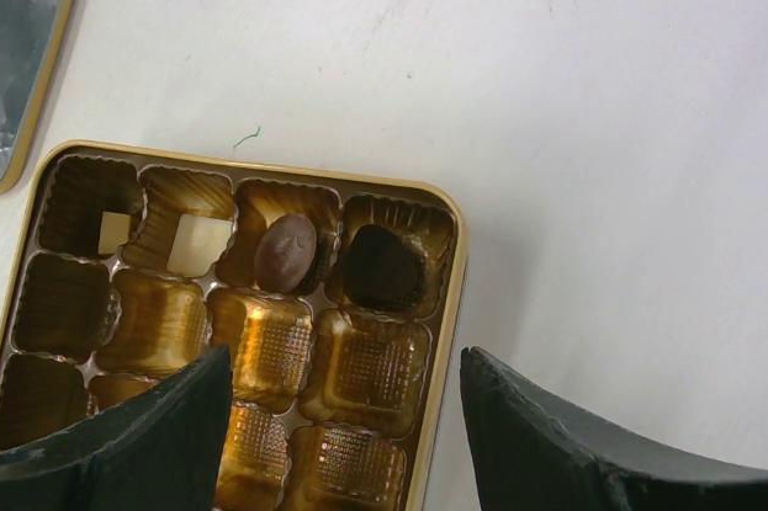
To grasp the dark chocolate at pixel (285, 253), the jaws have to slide left.
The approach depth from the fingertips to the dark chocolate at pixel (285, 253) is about 72 mm.
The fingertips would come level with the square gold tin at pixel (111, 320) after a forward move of 49 mm.
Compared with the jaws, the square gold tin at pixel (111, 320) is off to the left.
